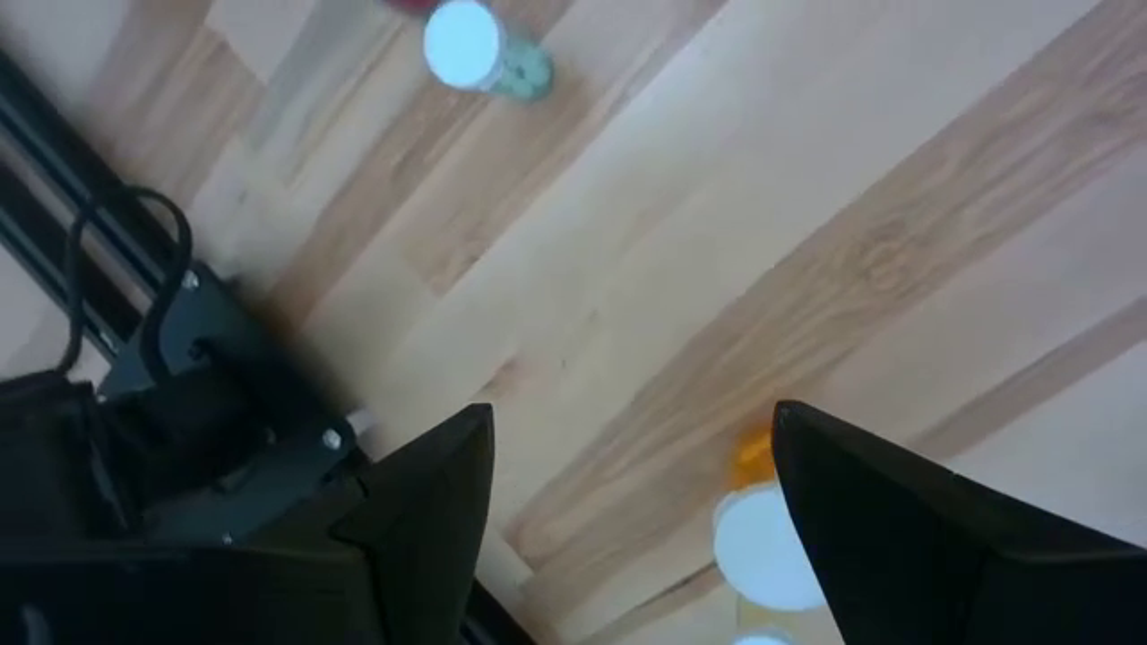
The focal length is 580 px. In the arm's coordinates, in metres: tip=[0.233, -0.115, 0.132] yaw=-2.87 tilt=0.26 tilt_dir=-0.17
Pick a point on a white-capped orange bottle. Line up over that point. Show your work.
White-capped orange bottle: at (762, 527)
Spot straight below the gripper: (685, 295)
Offset right in the image ≈ 0.032 m
Offset up in the image ≈ -0.064 m
Image right, in the arm's axes = (cos(yaw), sin(yaw)) = (cos(-2.87), sin(-2.87)) = (-0.963, -0.268)
Image up, in the arm's axes = (-sin(yaw), cos(yaw)) = (0.268, -0.963)
Move = offset right * image right + offset up * image up = 0.032 * (-0.963, -0.268) + (-0.064) * (0.268, -0.963) = (-0.048, 0.053) m
New position = tip + move = (0.233, -0.115) + (-0.048, 0.053) = (0.185, -0.062) m
Distance to move = sqrt((-0.048)^2 + 0.053^2) = 0.072 m
Lined up to begin with (within 0.02 m)? 0.072 >= 0.02, so no
